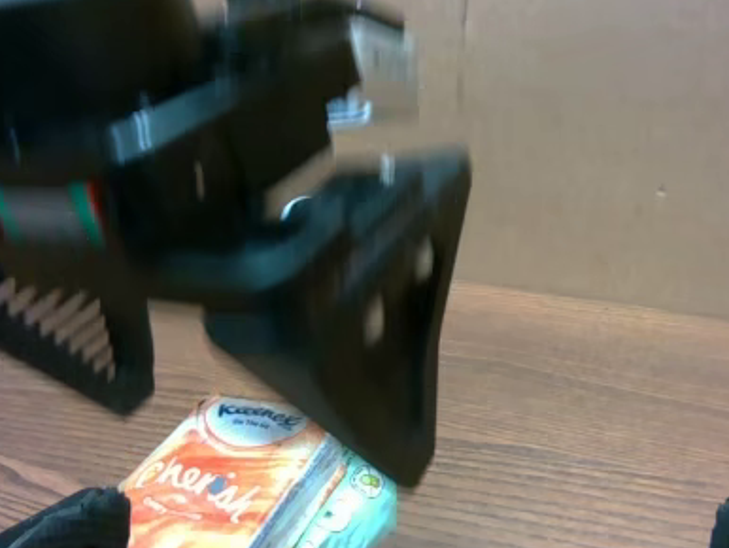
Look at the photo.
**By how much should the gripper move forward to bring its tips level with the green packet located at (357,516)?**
83 mm

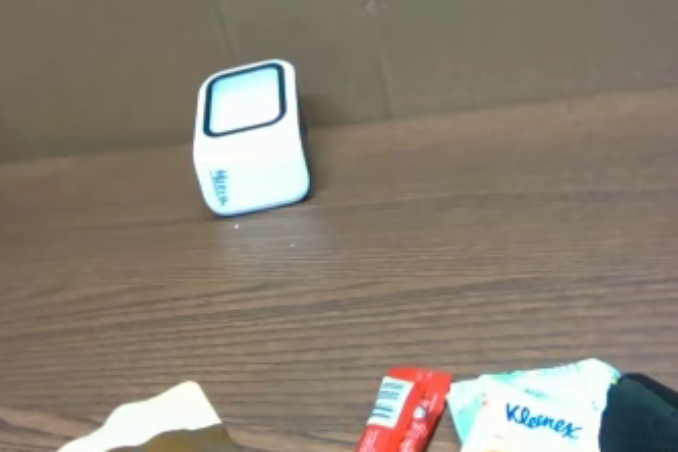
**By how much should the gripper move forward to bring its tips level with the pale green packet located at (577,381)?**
130 mm

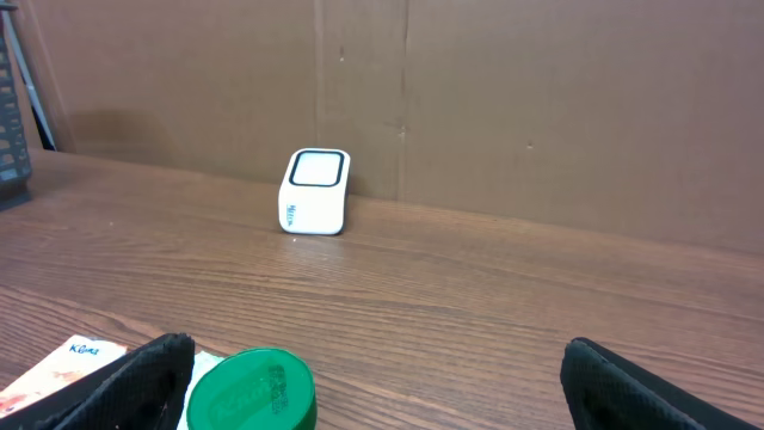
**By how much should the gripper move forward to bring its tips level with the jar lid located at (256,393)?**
76 mm

